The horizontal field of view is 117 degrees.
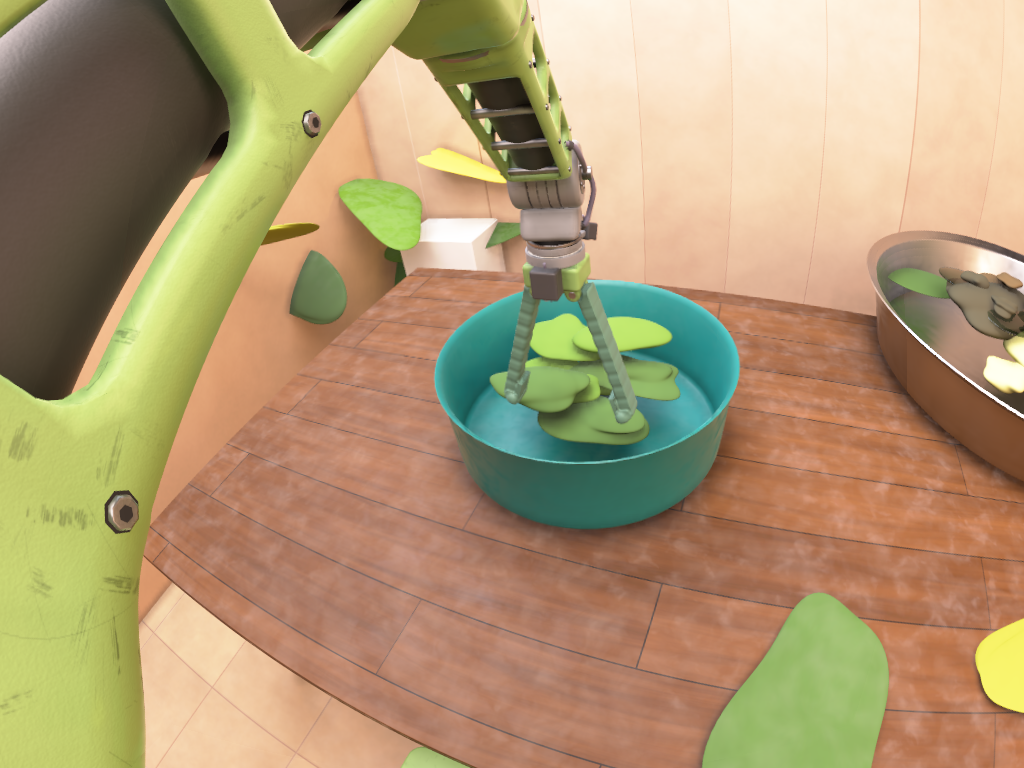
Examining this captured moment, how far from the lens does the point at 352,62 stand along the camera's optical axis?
0.311 feet

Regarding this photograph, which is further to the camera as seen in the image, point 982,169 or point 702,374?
point 982,169

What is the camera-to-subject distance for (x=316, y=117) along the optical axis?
0.084 metres

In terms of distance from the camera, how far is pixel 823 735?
435 mm

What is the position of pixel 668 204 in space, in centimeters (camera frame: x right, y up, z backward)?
(63.9, 73.3, -190.0)

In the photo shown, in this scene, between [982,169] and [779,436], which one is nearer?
[779,436]

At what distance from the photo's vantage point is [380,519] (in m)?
0.845

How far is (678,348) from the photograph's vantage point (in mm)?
1010

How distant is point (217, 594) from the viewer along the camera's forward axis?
73.6 cm

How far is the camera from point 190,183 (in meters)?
1.450

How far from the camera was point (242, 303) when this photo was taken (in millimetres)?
1788

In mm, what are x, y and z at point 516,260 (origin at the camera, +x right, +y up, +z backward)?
(22, 595, -2378)

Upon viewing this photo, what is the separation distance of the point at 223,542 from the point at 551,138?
901 millimetres

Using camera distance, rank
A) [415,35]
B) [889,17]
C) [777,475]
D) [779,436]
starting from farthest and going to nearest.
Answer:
[889,17]
[779,436]
[777,475]
[415,35]

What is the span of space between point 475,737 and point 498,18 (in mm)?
718

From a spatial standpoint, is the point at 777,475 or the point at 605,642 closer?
the point at 605,642

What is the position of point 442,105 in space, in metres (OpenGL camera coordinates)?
(-0.310, 1.244, -1.999)

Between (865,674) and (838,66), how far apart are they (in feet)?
6.003

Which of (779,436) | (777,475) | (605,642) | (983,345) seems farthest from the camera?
(983,345)

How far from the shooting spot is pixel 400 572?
753 millimetres

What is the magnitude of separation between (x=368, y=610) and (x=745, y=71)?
196.1 cm

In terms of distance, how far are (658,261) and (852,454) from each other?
1.451 metres

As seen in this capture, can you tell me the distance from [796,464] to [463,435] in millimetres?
591
